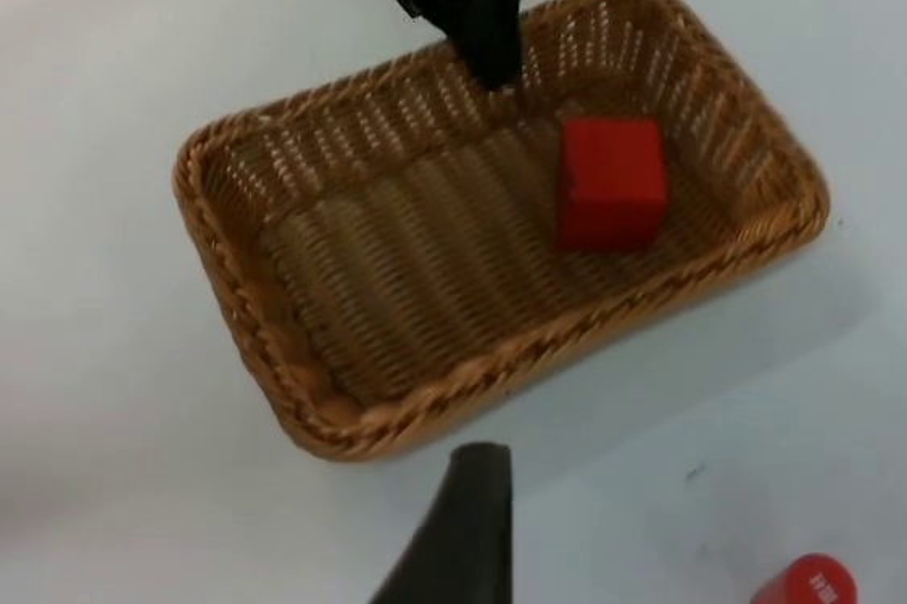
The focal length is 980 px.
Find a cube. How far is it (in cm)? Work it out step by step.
Pixel: (614, 179)
Edge pixels: (613, 118), (613, 250)
Apparent size = 250 − 118 = 132 px
Real size ≈ 7.0 cm
Depth = focal length × real size ÷ apparent size = 980 × 7.0 ÷ 132 = 52.0 cm
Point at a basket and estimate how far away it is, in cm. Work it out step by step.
Pixel: (202, 235)
Edge pixels: (226, 320), (765, 98)
Apparent size = √((765 − 226)² + (320 − 98)²) = 583 px
Real size ≈ 29.8 cm
Depth = focal length × real size ÷ apparent size = 980 × 29.8 ÷ 583 = 50.1 cm
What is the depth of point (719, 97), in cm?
53.8
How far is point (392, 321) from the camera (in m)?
0.503
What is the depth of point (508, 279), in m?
0.519
